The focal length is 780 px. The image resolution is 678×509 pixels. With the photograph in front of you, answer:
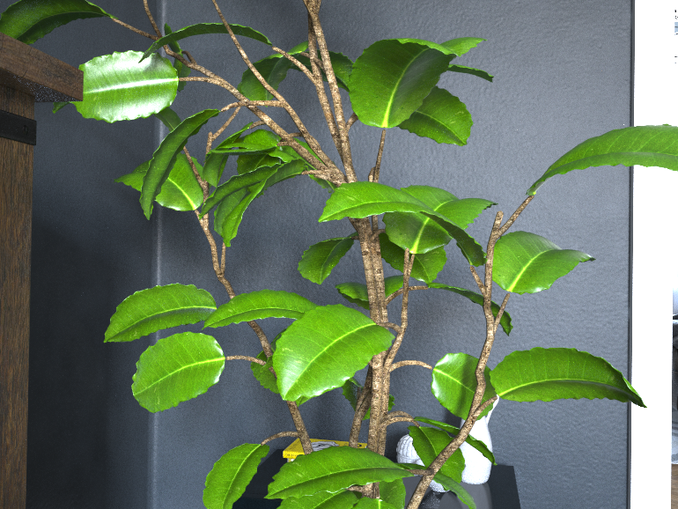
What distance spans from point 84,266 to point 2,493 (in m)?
1.09

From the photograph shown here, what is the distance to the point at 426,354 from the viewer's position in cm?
222

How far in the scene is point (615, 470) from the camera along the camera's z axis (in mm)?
2137

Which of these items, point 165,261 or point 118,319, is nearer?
point 118,319

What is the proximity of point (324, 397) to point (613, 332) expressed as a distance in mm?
818

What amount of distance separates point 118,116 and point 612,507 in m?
1.67

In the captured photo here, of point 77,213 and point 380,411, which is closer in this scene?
point 380,411

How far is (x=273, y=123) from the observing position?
3.95 feet

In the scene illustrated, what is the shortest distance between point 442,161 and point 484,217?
0.65 ft

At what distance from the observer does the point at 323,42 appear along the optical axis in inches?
46.3

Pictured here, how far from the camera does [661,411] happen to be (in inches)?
82.0

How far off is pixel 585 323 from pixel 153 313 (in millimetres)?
1245

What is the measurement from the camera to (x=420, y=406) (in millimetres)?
2228

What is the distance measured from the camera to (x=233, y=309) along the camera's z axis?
1.21 metres

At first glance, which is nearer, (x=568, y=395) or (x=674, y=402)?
(x=568, y=395)

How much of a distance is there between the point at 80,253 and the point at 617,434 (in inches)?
58.5

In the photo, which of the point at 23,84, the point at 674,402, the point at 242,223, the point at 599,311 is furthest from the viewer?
the point at 674,402

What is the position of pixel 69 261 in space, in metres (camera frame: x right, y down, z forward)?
(-0.65, 0.02, 1.86)

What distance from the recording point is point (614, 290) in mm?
2140

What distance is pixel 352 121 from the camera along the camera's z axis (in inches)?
46.7

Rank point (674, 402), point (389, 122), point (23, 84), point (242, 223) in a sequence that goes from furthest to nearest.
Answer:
point (674, 402) > point (242, 223) > point (389, 122) > point (23, 84)

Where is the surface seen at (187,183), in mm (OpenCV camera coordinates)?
(-287, -134, 1464)

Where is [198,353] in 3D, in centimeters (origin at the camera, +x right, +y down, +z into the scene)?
(-22, 16, 124)
